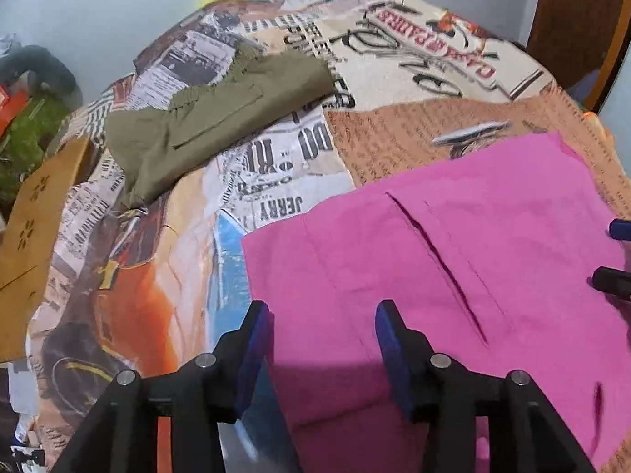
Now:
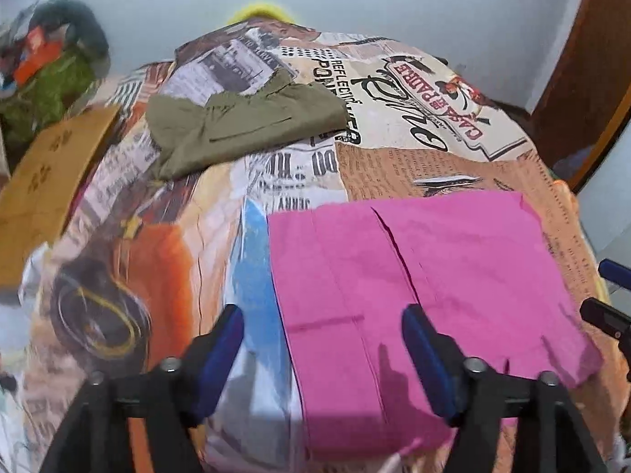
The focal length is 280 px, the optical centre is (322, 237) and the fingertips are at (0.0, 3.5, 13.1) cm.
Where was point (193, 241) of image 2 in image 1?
[167, 283]
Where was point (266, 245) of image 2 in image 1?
[251, 277]
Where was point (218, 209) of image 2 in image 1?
[191, 235]
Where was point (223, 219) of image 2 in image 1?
[196, 248]
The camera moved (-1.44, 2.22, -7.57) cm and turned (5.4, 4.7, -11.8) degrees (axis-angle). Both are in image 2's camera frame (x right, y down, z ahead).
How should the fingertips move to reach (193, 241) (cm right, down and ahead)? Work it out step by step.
Match in image 1: (167, 283)
Lens distortion: too large to triangulate
Estimated depth ≈ 25.0 cm
Right of the camera ≈ -12.5 cm
Down from the camera ≈ 0.4 cm
Offset = (right, down, depth) − fingertips = (-12.5, 0.4, 25.0) − (0.0, 3.5, 13.1) = (-12.5, -3.1, 11.9) cm
Is that point where the fingertips would close? no
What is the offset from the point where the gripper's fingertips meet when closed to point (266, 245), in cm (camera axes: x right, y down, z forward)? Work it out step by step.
Match in image 1: (251, 277)
Lens distortion: small
With the camera's turn undone = (251, 277) rotated by (-5.4, -4.7, 11.8) degrees = (215, 287)
Parallax in x = 215 − 266 = -51 px
Pixels from centre = 215 − 322 = -107 px
Depth = (focal length × move right − pixels from centre × move ahead) / parallax = (280 × (-1.44) − (-107) × (-7.57)) / (-51) = (-403.2 − 809.99) / (-51) = -1213.19 / (-51) = 23.8 cm
Right of the camera = (x − centre x) × depth / focal length = (266 − 322) × 23.8 / 280 = -4.8 cm
Down from the camera = (y − centre y) × depth / focal length = (245 − 237) × 23.8 / 280 = 0.7 cm
Offset = (right, down, depth) − fingertips = (-4.8, 0.7, 23.8) − (0.0, 3.5, 13.1) = (-4.8, -2.8, 10.7) cm
Is that point where the fingertips would close? no
